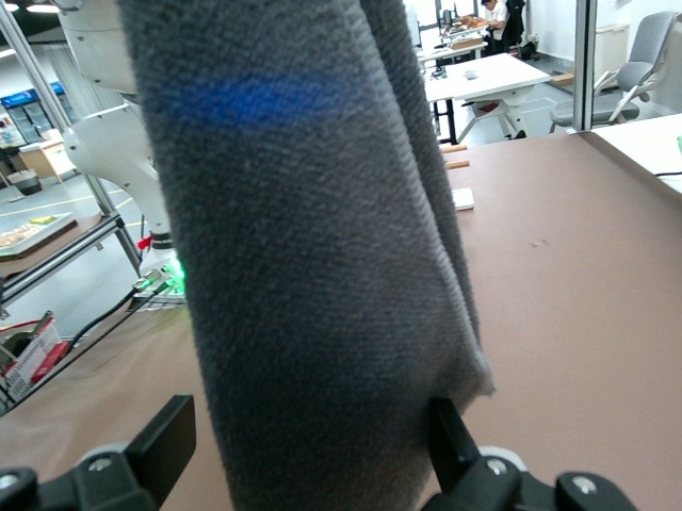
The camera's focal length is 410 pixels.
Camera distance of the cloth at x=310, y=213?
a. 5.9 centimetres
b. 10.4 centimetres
b
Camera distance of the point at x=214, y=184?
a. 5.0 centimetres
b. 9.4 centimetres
b
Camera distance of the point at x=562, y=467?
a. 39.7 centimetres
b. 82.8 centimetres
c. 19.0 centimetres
a
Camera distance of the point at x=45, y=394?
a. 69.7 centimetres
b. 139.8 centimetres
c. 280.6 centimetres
a
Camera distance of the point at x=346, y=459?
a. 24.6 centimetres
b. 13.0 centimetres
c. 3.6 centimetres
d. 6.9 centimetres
b
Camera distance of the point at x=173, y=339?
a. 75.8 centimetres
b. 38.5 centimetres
a
